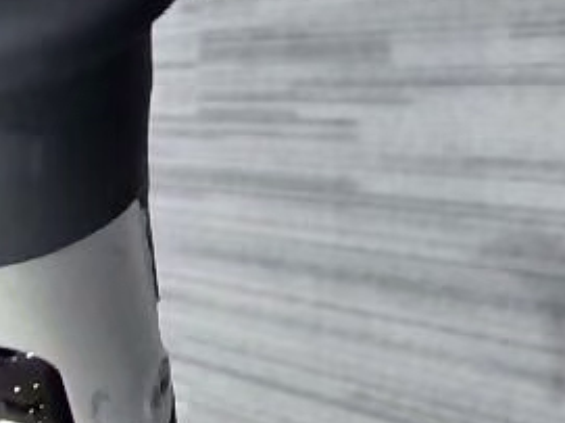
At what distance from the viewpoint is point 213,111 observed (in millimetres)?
673

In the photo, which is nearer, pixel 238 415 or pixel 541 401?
pixel 541 401

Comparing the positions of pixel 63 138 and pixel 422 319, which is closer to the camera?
pixel 63 138

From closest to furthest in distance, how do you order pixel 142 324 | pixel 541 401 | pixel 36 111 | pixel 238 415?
pixel 36 111 → pixel 142 324 → pixel 541 401 → pixel 238 415

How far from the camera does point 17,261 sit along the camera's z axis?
5.6 cm

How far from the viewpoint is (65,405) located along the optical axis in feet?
0.21

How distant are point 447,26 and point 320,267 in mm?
261

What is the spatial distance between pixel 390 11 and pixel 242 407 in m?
0.44

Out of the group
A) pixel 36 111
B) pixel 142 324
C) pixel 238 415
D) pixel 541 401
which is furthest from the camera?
pixel 238 415

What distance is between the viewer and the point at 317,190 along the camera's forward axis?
0.63 m

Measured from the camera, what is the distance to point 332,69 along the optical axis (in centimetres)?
60.6

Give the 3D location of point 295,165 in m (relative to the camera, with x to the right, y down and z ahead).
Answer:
(0.011, -0.047, 0.640)

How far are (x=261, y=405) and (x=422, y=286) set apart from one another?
0.23m

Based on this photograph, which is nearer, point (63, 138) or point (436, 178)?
point (63, 138)

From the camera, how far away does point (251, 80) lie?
0.65 meters

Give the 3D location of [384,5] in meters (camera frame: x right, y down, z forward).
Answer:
(0.094, -0.191, 0.574)

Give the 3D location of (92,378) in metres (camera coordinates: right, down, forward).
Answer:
(-0.019, 0.017, 0.065)

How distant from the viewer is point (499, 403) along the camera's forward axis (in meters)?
0.59

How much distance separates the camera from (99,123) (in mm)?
54

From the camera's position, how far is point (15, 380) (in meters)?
0.06

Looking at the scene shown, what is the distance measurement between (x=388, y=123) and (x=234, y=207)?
190mm

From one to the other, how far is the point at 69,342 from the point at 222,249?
0.64 meters
